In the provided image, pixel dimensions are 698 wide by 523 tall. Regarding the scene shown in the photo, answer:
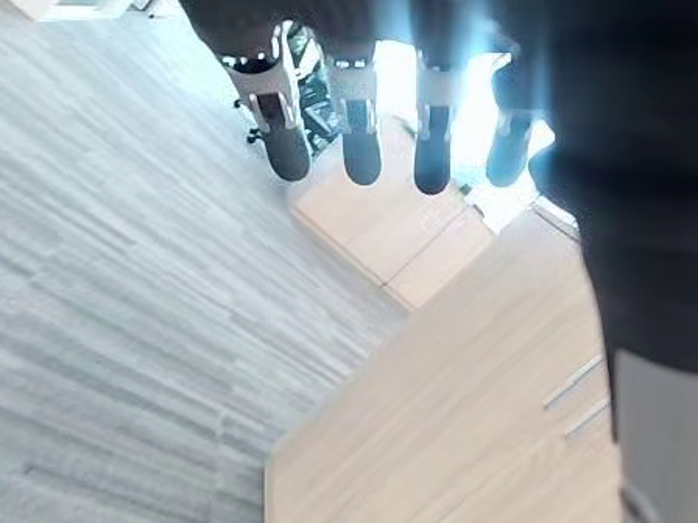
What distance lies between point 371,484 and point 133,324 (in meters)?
0.676

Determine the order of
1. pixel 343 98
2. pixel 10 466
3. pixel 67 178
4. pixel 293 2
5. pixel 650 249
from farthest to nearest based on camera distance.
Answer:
pixel 67 178, pixel 10 466, pixel 343 98, pixel 293 2, pixel 650 249

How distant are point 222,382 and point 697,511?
1.207m

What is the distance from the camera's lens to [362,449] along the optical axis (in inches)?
33.36

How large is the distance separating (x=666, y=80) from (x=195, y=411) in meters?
1.131

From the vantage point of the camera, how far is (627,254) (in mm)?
61

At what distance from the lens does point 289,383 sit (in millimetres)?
1373

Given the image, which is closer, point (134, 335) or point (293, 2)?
point (293, 2)

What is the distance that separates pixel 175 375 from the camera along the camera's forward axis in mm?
1106

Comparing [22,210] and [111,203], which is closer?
[22,210]

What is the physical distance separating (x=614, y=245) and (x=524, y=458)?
657 mm

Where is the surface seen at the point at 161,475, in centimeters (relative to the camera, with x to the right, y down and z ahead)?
(-33.5, 38.7, 88.4)

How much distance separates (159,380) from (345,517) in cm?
51.8

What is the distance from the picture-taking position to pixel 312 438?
37.92 inches

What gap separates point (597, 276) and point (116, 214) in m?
1.552

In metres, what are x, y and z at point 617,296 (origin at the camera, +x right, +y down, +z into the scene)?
(0.037, 0.005, 0.066)

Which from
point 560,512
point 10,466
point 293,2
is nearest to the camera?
point 293,2

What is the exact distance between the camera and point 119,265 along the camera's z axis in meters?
1.284

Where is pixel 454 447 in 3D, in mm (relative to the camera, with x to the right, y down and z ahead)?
(160, 282, 716)

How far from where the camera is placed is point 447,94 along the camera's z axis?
0.443 ft

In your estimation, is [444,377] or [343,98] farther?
[444,377]

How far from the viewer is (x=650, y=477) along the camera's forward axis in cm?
7.5

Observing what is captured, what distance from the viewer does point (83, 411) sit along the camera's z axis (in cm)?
87.9
